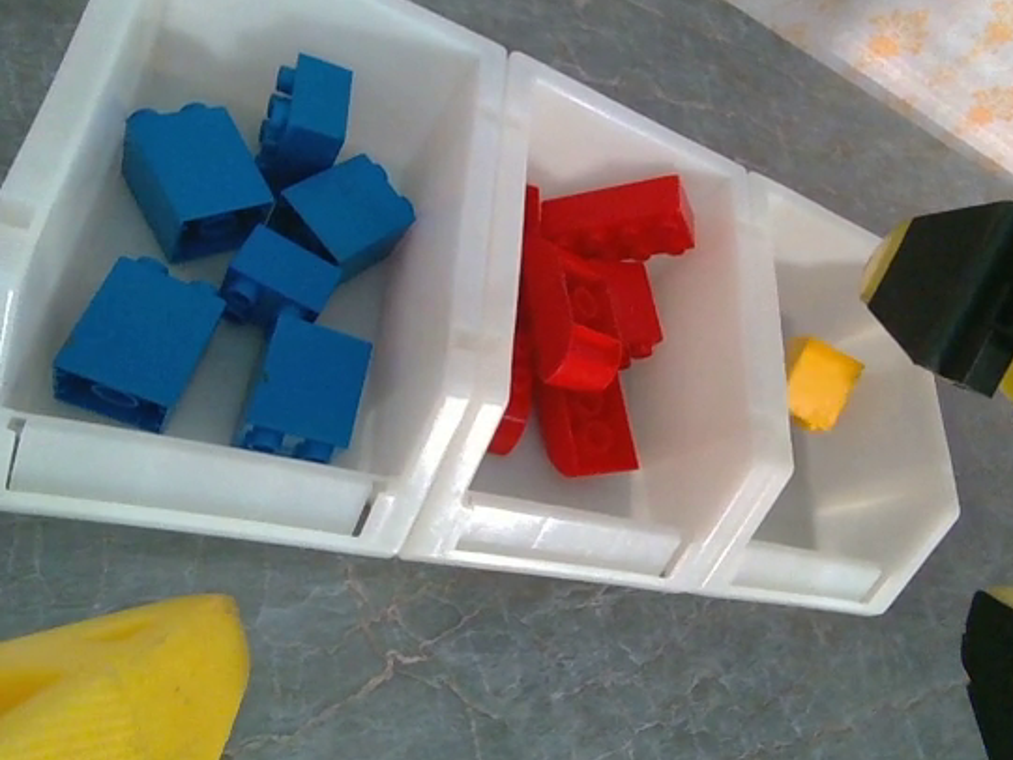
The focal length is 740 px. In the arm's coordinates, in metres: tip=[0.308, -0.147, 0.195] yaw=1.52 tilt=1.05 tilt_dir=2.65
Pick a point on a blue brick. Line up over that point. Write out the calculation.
Blue brick: pixel (302, 410)
Spot straight below the gripper: (262, 681)
Error right in the image ≈ -0.009 m, after correcting for the viewing angle (in raw pixels, the point is right of the landing spot)
Error up in the image ≈ 0.077 m
Image right, in the arm's axes = (cos(yaw), sin(yaw)) = (cos(1.52), sin(1.52)) = (0.051, 0.999)
Image up, in the arm's axes = (-sin(yaw), cos(yaw)) = (-0.999, 0.051)
Move = error right × image right + error up × image up = -0.009 × (0.051, 0.999) + 0.077 × (-0.999, 0.051) = (-0.077, -0.005) m
New position = tip + move = (0.308, -0.147) + (-0.077, -0.005) = (0.231, -0.152) m
Distance to move = √((-0.077)² + (-0.005)²) = 0.077 m
Lined up to begin with (within 0.02 m)? 0.077 ≥ 0.02, so no
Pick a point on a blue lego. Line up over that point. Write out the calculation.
Blue lego: pixel (132, 354)
Spot straight below the gripper: (262, 681)
Error right in the image ≈ -0.058 m
Error up in the image ≈ 0.083 m
Image right, in the arm's axes = (cos(yaw), sin(yaw)) = (cos(1.52), sin(1.52)) = (0.051, 0.999)
Image up, in the arm's axes = (-sin(yaw), cos(yaw)) = (-0.999, 0.051)
Move = error right × image right + error up × image up = -0.058 × (0.051, 0.999) + 0.083 × (-0.999, 0.051) = (-0.086, -0.054) m
New position = tip + move = (0.308, -0.147) + (-0.086, -0.054) = (0.222, -0.201) m
Distance to move = √((-0.086)² + (-0.054)²) = 0.102 m
Lined up to begin with (within 0.02 m)? 0.102 ≥ 0.02, so no
